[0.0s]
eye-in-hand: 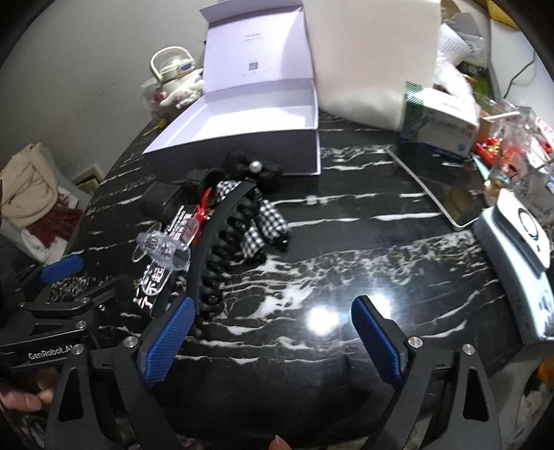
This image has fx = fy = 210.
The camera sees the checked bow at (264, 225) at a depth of 7.2 inches.
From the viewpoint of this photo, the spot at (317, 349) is 5.1 inches away.
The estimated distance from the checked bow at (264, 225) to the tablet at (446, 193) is 8.4 inches.
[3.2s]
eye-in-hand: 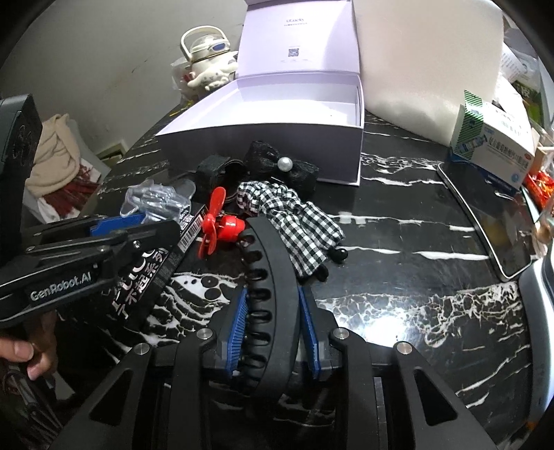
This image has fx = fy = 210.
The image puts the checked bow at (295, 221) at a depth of 5.4 inches.
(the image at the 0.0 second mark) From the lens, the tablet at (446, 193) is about 7.2 inches away.
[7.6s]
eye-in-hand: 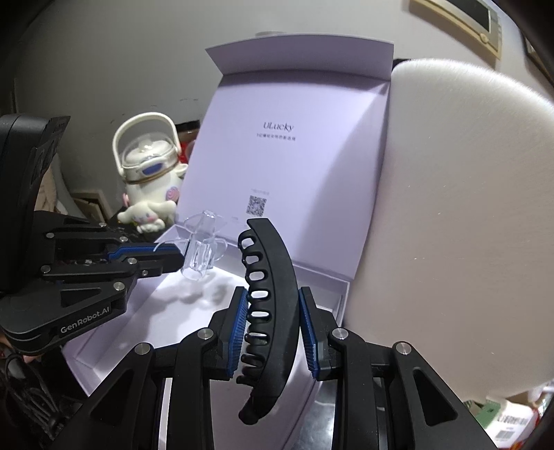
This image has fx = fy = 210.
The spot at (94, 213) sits 29.0 inches from the camera.
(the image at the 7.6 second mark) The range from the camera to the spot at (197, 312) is 8.8 inches.
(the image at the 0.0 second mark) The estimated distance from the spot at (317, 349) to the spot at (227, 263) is 3.6 inches.
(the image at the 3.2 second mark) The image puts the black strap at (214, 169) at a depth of 6.3 inches.
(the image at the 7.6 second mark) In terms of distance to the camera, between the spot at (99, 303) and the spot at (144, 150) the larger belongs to the spot at (144, 150).
